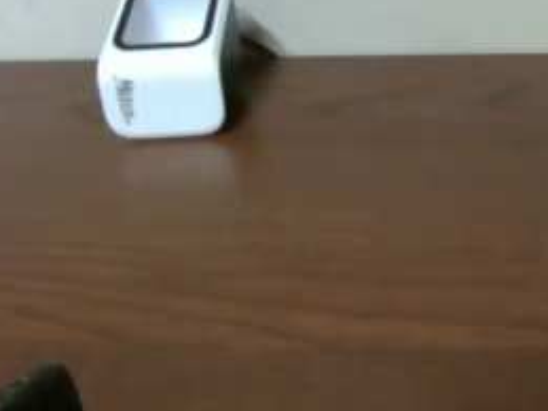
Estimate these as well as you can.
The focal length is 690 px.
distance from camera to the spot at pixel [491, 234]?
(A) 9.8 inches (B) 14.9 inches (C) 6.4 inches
(B)
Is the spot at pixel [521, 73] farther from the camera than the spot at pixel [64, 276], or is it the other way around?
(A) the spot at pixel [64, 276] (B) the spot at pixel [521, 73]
(B)
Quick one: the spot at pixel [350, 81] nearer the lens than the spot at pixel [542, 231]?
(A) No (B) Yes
(A)
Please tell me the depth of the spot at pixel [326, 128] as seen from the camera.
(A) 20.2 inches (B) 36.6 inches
(A)
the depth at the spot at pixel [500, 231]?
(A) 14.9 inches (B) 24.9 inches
(A)
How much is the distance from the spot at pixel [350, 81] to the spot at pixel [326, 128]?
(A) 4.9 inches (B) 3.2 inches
(B)
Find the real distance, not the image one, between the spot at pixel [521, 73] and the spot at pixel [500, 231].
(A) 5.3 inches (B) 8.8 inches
(B)
